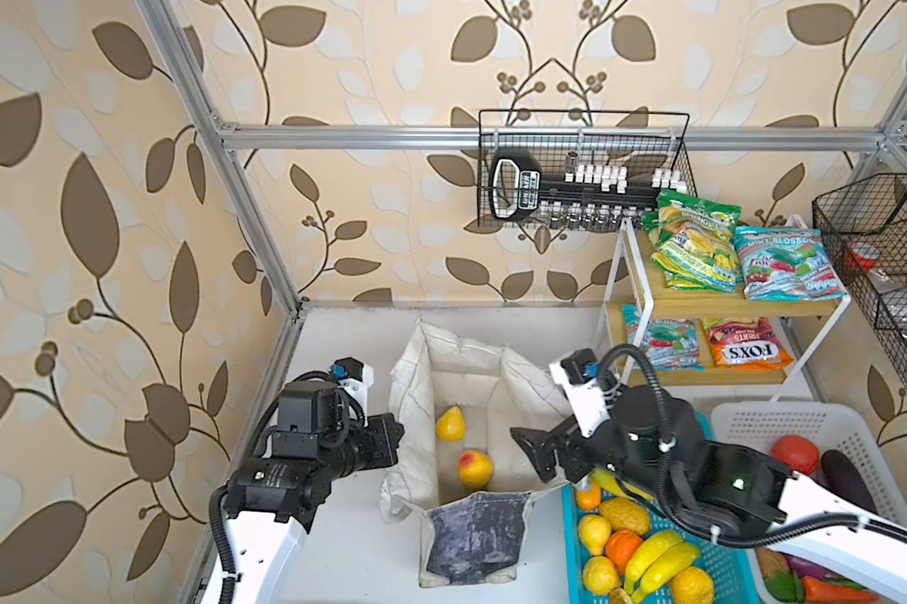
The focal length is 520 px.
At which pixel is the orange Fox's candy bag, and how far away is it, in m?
(741, 345), 0.912 m
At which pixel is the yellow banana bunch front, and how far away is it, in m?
(659, 558), 0.788 m
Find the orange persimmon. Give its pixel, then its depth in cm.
(622, 545), 81.4 cm
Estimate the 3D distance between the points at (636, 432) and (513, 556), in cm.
37.5
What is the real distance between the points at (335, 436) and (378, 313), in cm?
63.7
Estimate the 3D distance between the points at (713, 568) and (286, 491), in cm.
65.4
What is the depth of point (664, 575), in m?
0.769
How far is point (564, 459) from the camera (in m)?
0.571
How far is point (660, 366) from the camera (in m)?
0.889
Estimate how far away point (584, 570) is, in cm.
81.7
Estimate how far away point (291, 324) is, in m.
1.263
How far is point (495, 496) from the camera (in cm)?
67.1
